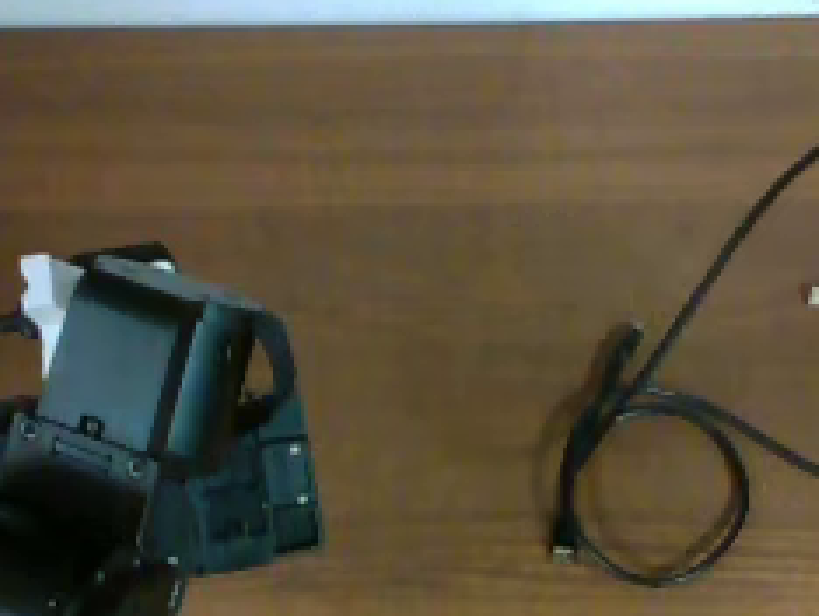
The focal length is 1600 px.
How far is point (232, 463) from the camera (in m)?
0.623
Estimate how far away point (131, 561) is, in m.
0.473
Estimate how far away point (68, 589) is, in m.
0.444
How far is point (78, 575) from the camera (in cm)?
44.6
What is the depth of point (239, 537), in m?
0.630
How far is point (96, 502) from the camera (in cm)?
49.7
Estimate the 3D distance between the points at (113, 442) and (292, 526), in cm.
16.6
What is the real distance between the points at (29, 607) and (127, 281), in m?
0.109
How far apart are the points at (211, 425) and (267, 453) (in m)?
0.124
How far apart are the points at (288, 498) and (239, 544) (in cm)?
3.1
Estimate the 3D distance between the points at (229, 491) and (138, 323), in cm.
14.8
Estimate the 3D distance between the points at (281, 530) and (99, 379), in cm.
17.2
